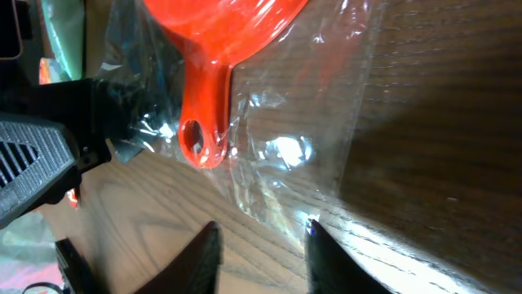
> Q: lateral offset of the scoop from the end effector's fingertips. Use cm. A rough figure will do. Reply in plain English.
The side offset from the fingertips to the scoop works out to 2 cm to the left.
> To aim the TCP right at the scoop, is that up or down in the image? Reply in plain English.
In image space, the end effector points at the scoop after moving up.
